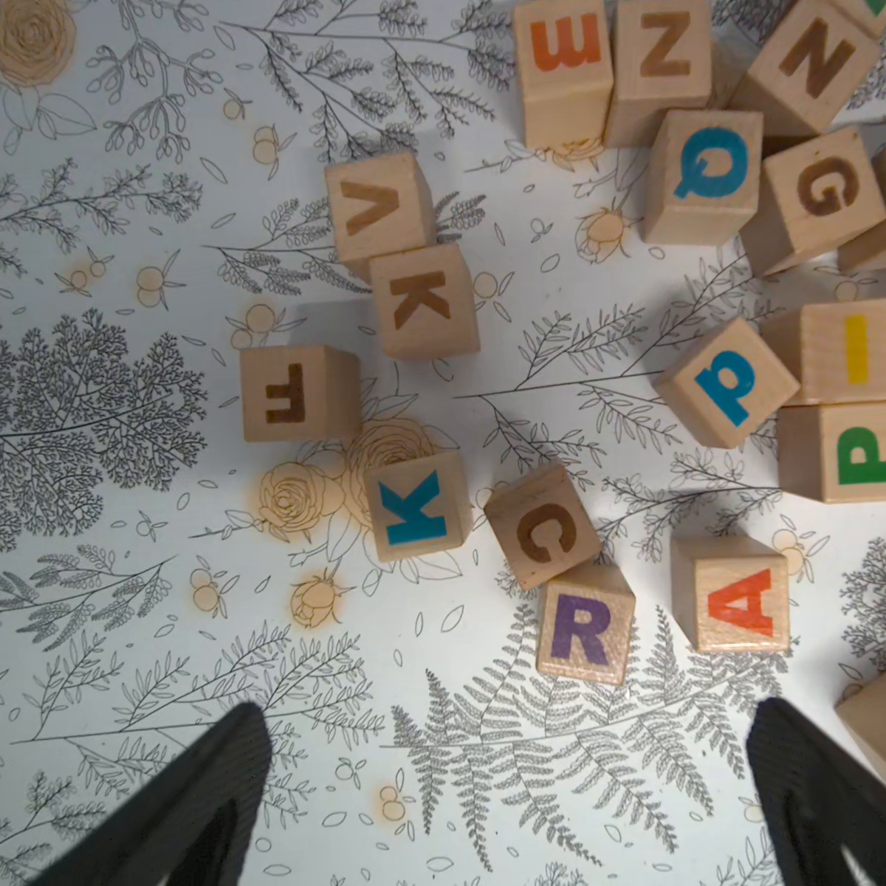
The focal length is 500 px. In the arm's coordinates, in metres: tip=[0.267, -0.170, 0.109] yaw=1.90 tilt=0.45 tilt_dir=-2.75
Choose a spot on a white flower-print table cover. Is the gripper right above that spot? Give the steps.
White flower-print table cover: pixel (70, 570)
Where the gripper would land: (511, 572)
Gap right in the picture ~ -0.182 m
Gap up in the picture ~ 0.000 m
Picture right, in the arm's axes = (cos(yaw), sin(yaw)) = (cos(1.90), sin(1.90)) = (-0.323, 0.946)
Picture up, in the arm's axes = (-sin(yaw), cos(yaw)) = (-0.946, -0.323)
Move = gap right * picture right + gap up * picture up = -0.182 * (-0.323, 0.946) + 0.000 * (-0.946, -0.323) = (0.059, -0.172) m
New position = tip + move = (0.267, -0.170) + (0.059, -0.172) = (0.326, -0.342) m
Distance to move = sqrt(0.059**2 + (-0.172)**2) = 0.182 m
Lined up (within 0.02 m)? 0.182 >= 0.02, so no
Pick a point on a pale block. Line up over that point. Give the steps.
Pale block: pixel (729, 574)
Where the gripper would land: (511, 572)
Gap right in the picture ~ 0.070 m
Gap up in the picture ~ 0.009 m
Picture right, in the arm's axes = (cos(yaw), sin(yaw)) = (cos(1.90), sin(1.90)) = (-0.323, 0.946)
Picture up, in the arm's axes = (-sin(yaw), cos(yaw)) = (-0.946, -0.323)
Move = gap right * picture right + gap up * picture up = 0.070 * (-0.323, 0.946) + 0.009 * (-0.946, -0.323) = (-0.031, 0.063) m
New position = tip + move = (0.267, -0.170) + (-0.031, 0.063) = (0.236, -0.107) m
Distance to move = sqrt((-0.031)**2 + 0.063**2) = 0.070 m
Already lined up (within 0.02 m)? 0.070 >= 0.02, so no
